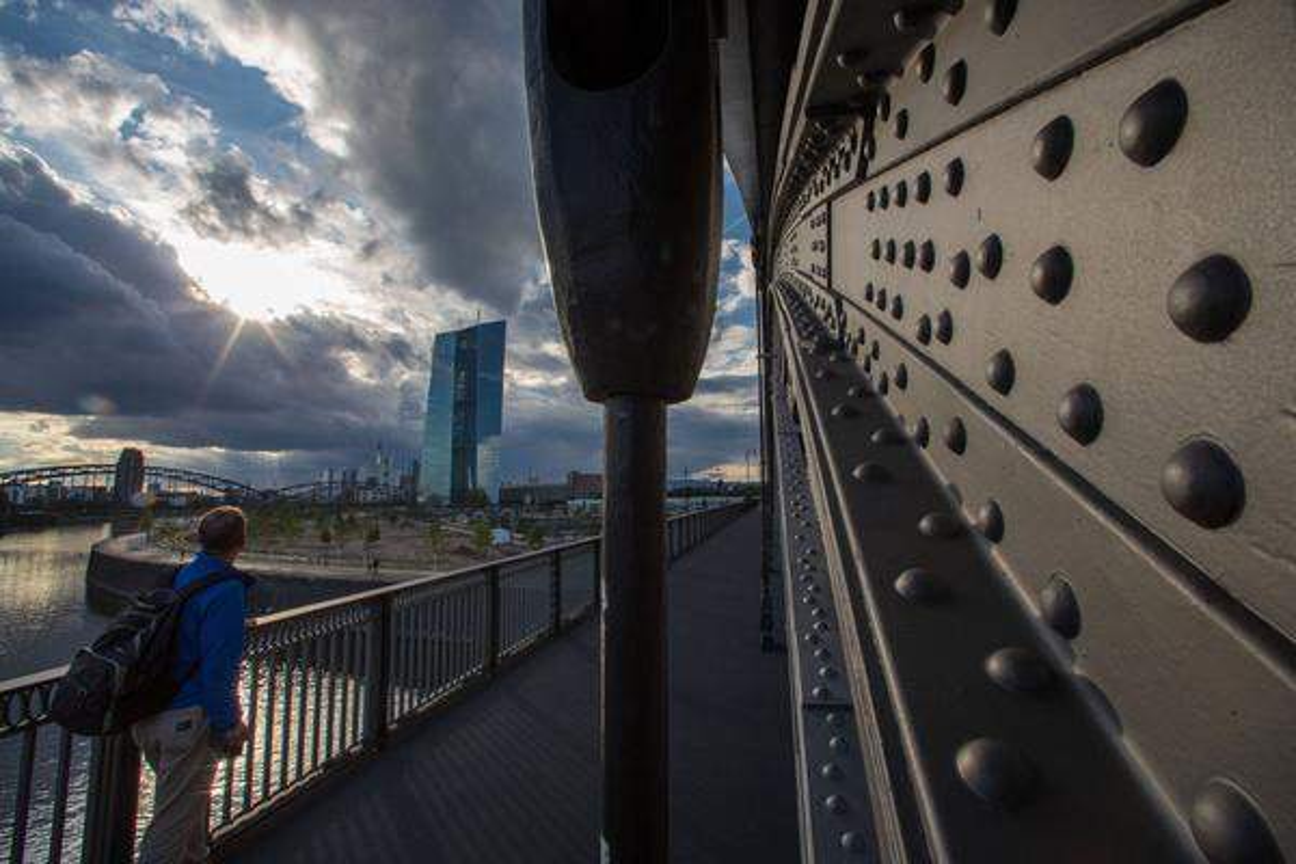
How far away does the railing post @ (379, 672) sit from the point where this was shot?

~4.75m

How long is the blue and black jacket?

~0.72m

Give me the depth of the blue and black jacket.

~3.16m

wondering how long the railing post @ (379, 672) is

~0.93m

The blue and black jacket @ (212, 642) and the railing post @ (379, 672): distance?

~1.71m

